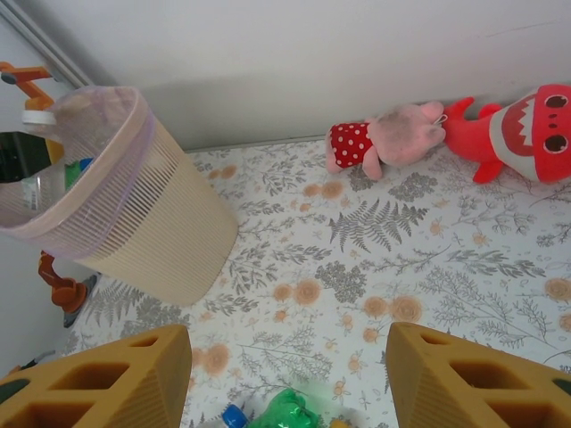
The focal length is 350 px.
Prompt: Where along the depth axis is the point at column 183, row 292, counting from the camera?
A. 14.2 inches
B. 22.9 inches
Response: B. 22.9 inches

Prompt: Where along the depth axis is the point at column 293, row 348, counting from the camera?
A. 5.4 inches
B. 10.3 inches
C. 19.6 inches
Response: C. 19.6 inches

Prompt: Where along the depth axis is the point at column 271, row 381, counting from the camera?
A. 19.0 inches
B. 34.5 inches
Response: A. 19.0 inches

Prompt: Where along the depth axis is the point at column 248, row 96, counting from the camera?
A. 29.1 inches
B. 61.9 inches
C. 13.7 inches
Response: A. 29.1 inches

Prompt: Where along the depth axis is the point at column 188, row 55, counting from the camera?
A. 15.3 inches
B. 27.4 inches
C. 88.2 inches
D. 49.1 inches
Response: B. 27.4 inches

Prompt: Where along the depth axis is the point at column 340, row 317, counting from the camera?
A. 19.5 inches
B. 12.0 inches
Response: A. 19.5 inches

